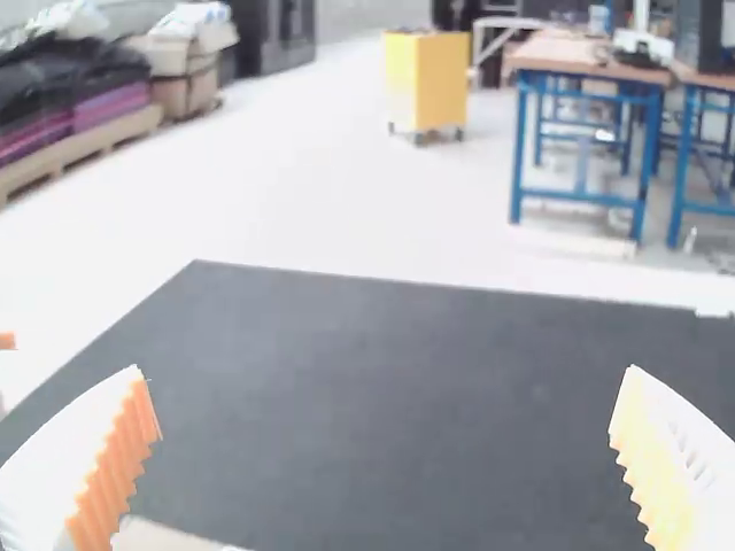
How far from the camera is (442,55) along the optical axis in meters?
2.79

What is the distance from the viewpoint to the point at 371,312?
103.1 centimetres

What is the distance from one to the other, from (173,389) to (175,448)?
0.453 feet

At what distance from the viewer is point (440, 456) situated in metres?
0.69

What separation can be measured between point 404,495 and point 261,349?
1.254 feet

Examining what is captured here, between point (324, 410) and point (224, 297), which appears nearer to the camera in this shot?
point (324, 410)

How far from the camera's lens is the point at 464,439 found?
0.72m

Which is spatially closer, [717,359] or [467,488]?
[467,488]

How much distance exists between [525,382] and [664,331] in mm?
289

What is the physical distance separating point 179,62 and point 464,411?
3.46 meters

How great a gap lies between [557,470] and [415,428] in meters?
0.18

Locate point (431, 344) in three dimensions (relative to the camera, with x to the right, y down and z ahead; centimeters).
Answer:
(8.1, 8.2, 92.7)

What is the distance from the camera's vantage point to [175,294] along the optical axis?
3.700 feet

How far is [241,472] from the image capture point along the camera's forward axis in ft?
2.20

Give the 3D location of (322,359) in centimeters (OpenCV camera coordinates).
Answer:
(-7.7, 10.0, 89.6)

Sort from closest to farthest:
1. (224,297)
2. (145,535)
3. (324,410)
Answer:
(145,535) < (324,410) < (224,297)

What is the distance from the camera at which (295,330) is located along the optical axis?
3.229 ft

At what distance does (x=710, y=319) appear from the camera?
37.19 inches

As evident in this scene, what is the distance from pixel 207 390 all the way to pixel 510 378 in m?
0.41

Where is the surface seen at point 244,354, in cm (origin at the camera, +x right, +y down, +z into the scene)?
(-19.5, 9.6, 91.6)

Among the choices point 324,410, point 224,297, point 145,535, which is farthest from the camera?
point 224,297

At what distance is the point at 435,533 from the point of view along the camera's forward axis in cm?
58.0

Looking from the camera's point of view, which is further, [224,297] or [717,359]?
[224,297]
